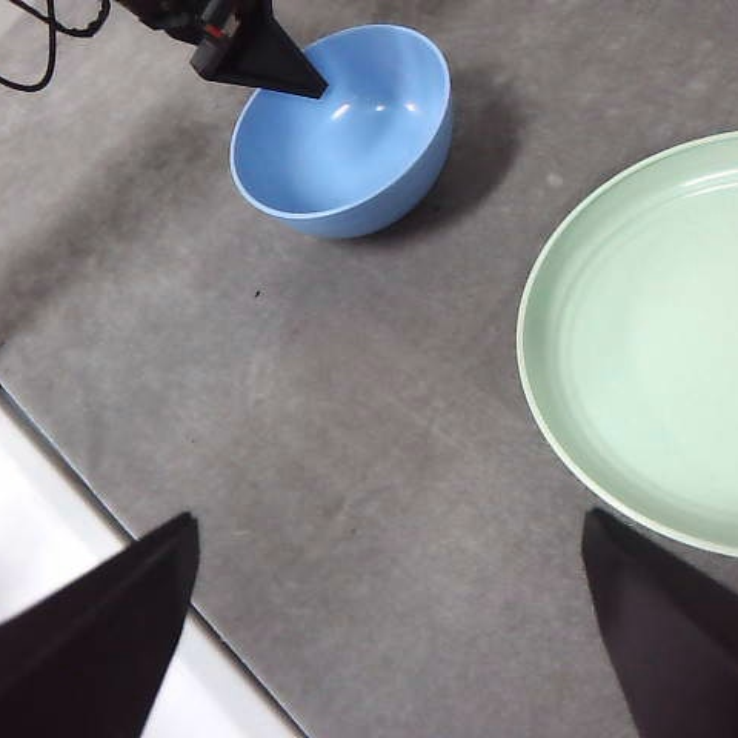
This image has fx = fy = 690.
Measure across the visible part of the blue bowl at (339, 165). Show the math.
True size ≈ 13.1 cm
Edge pixels: (262, 210), (443, 57)
Apparent size = √((443 - 262)² + (210 - 57)²) = 237 px
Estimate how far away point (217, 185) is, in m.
0.49
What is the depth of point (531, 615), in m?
0.30
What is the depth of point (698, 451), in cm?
30.0
